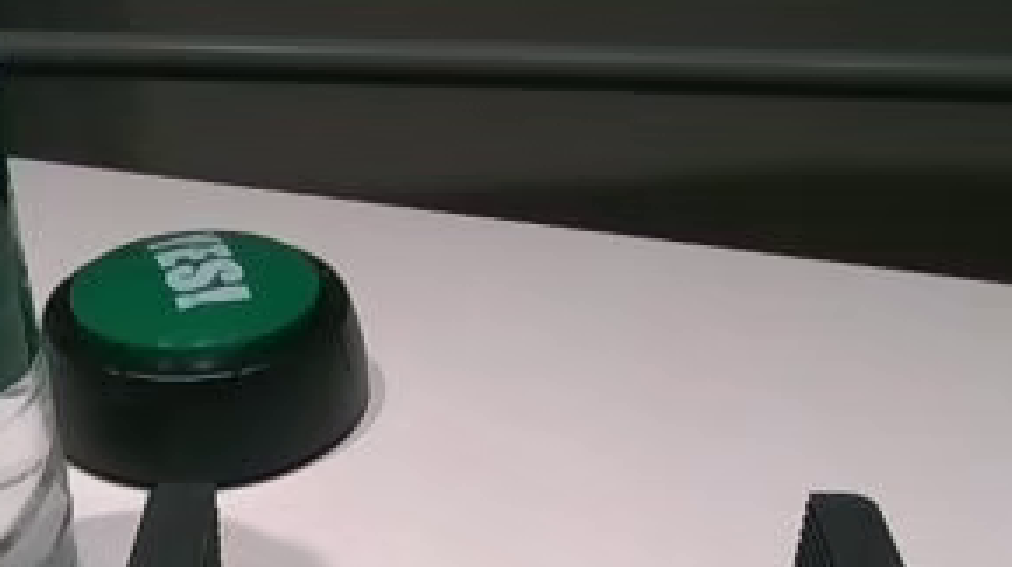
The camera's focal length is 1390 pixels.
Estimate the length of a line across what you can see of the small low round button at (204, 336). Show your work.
Physical size ≈ 6.6 cm
Opposite edges: (187, 233), (230, 489)
Size in pixels = √((230 - 187)² + (489 - 233)²) = 260 px
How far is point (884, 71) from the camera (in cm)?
69.3
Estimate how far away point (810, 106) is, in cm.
88.8
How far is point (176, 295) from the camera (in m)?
0.33
